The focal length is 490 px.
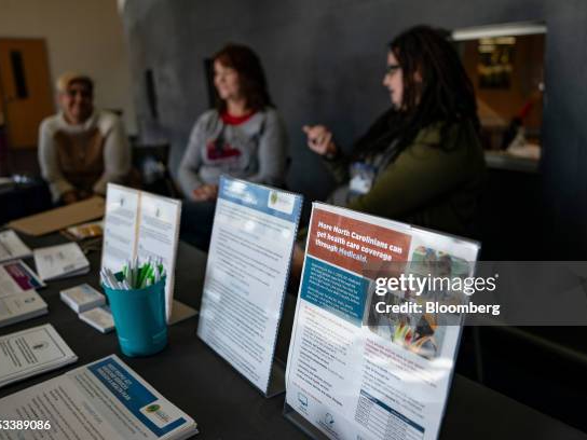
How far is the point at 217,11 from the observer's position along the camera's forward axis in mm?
4774

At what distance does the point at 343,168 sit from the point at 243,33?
2739 millimetres

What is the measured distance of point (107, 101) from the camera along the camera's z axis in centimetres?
1035

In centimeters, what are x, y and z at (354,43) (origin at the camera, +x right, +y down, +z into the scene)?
(40, -115, 318)

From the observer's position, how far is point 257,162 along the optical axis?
8.82ft

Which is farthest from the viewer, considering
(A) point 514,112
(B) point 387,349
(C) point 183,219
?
(A) point 514,112

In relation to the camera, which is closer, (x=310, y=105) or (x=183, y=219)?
(x=183, y=219)

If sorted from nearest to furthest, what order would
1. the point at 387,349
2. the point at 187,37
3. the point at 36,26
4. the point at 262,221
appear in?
the point at 387,349 < the point at 262,221 < the point at 187,37 < the point at 36,26

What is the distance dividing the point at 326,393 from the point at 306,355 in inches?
2.5

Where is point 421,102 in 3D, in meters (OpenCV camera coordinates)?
(0.45, -0.42, 1.72)

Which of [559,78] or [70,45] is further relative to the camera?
[70,45]

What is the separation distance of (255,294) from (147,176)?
2.87 meters

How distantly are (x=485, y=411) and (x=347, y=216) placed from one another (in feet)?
1.26

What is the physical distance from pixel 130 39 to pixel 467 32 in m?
6.78

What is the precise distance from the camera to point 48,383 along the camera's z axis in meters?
0.87

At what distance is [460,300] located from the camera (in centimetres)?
56

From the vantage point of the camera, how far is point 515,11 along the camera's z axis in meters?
2.21

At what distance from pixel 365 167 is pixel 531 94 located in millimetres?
1567

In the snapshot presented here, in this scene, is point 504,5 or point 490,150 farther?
point 490,150

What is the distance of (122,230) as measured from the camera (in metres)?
1.18

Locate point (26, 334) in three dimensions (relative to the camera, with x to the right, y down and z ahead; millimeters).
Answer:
(-572, 246, 1056)

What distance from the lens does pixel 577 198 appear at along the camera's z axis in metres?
2.12

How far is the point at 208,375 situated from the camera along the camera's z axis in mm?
896
